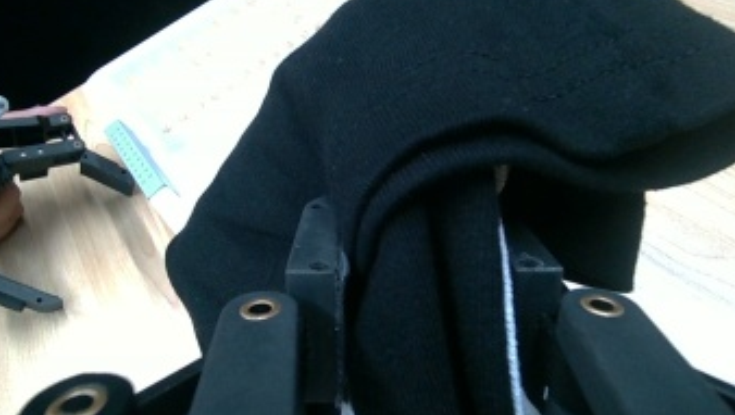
[INFO] camera distance difference point (66,174) vs point (716,333): 17.9 centimetres
[INFO] point (333,277) depth from viewpoint: 7.2 centimetres
[INFO] point (151,172) to point (596,111) depth separation: 16.7 centimetres
[INFO] spatial distance point (57,355) to point (716,333): 35.5 centimetres
[INFO] point (120,127) depth estimate: 26.7 centimetres
[INFO] viewer distance to point (57,355): 28.7 centimetres
[INFO] point (596,111) to point (66,174) straight line: 43.2 centimetres
